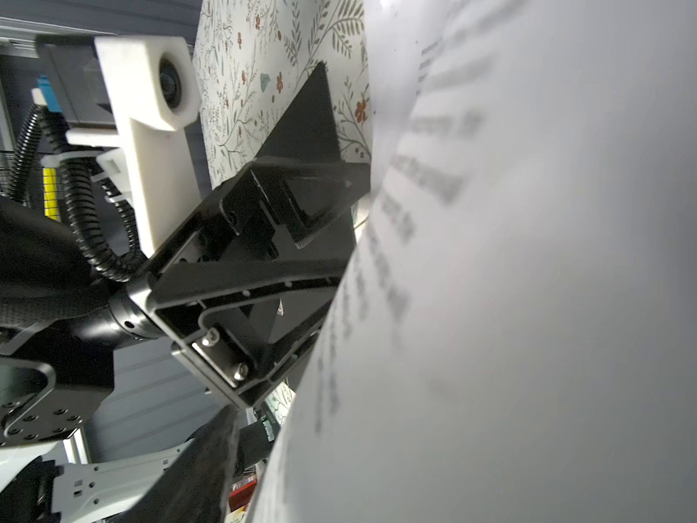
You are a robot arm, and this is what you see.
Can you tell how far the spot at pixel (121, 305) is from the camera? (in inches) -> 6.4 inches
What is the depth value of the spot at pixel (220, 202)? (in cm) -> 15.3 centimetres
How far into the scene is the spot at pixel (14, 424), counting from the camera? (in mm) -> 170 millimetres
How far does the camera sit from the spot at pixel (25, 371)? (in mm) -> 171 millimetres
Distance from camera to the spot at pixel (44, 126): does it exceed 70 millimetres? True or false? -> True
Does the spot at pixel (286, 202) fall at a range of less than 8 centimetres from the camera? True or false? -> False
